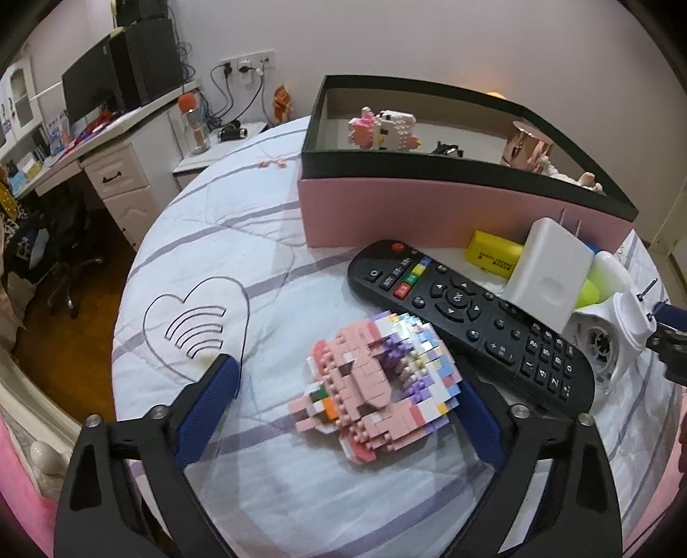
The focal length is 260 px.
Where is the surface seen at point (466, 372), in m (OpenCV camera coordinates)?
(0.052, 0.036, 0.093)

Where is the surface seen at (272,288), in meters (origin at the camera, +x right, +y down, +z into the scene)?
(-0.033, 0.003, 0.134)

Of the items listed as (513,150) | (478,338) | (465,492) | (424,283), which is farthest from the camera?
(513,150)

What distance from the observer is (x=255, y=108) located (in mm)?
971

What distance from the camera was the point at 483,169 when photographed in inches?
4.32

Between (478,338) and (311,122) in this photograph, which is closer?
(478,338)

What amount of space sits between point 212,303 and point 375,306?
3.30 inches

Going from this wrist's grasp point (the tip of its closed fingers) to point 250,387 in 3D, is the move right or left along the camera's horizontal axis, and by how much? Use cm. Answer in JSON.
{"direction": "left", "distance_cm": 3.7}

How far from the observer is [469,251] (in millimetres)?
142

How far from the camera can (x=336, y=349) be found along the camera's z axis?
0.096m

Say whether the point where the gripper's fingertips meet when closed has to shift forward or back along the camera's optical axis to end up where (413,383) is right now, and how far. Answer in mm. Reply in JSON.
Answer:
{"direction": "back", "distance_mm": 44}

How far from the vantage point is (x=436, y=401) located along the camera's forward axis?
8.1 cm

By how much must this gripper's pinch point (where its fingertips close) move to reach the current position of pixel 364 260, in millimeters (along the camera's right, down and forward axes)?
(14, -46, 3)

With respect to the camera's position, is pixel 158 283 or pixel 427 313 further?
pixel 158 283

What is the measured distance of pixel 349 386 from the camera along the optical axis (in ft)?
0.280

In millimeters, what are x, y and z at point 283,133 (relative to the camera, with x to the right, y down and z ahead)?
(-61, -167, 259)

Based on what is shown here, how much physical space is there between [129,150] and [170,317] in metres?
0.861

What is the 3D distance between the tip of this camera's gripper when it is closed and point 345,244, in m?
0.061

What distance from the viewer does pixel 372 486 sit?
7.8cm

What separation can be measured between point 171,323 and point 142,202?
95.3cm

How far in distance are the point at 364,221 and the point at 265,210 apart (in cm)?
7.4

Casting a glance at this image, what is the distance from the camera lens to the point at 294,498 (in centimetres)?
7.5

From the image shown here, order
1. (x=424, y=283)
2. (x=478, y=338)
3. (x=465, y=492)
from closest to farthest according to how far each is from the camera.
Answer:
(x=465, y=492) < (x=478, y=338) < (x=424, y=283)

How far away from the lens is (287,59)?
2.589 ft

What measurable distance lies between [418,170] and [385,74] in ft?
3.598
